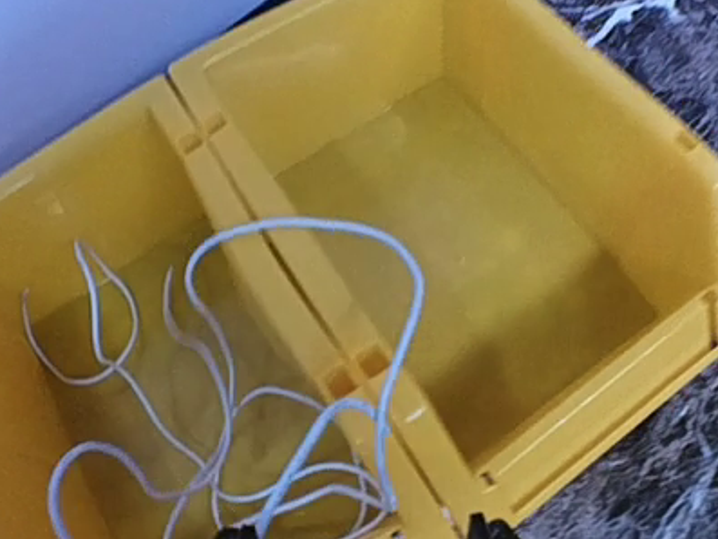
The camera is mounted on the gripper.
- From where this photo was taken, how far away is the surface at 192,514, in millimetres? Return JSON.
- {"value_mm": 211}
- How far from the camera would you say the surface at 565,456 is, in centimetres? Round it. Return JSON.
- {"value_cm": 18}
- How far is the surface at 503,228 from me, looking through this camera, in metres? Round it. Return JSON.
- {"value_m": 0.24}
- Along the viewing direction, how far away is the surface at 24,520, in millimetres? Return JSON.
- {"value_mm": 160}
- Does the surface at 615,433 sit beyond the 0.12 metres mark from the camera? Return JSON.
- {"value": true}
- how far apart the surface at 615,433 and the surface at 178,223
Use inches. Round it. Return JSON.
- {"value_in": 7}
